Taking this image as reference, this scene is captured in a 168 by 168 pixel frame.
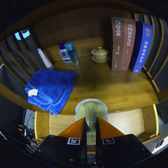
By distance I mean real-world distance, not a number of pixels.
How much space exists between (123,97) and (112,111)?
0.068m

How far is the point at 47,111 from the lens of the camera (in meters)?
0.248

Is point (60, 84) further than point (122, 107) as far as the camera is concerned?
Yes

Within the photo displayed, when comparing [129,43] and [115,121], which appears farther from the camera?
[115,121]

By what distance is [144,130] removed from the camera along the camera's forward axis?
0.655 ft

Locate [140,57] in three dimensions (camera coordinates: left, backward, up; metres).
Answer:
(-0.201, -0.205, 0.114)

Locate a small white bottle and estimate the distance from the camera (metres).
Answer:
[64, 54], 0.362 metres

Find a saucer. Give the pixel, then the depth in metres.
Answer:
(100, 61), 0.346 metres

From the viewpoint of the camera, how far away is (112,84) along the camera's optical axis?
10.76 inches

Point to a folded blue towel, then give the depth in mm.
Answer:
(50,89), 239 mm

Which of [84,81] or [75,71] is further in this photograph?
[75,71]

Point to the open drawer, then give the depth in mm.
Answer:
(126, 122), 250 mm

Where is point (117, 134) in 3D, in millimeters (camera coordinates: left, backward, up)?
(-39, -67, -71)

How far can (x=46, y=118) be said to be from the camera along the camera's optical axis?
0.317 metres

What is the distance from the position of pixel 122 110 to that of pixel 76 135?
0.190 metres

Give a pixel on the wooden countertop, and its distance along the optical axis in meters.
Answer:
[118, 89], 0.256 meters

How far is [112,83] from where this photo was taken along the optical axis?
0.275 metres

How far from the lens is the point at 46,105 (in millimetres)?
236

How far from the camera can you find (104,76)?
307mm

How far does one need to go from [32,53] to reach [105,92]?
40.2cm

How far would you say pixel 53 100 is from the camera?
0.729 ft

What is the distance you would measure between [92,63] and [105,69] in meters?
0.078
